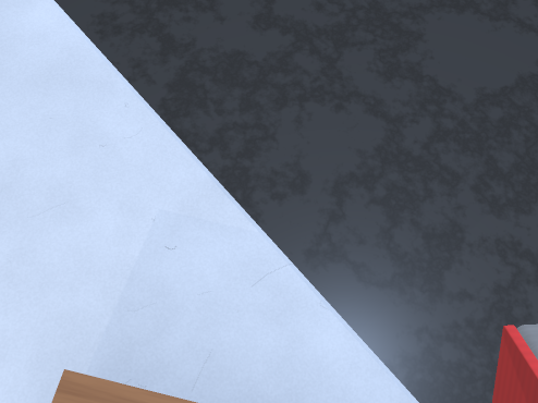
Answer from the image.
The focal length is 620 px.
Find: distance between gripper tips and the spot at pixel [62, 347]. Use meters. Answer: roughly 0.099 meters
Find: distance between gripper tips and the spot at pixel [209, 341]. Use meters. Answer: roughly 0.088 meters
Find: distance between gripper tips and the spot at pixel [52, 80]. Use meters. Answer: roughly 0.159 meters
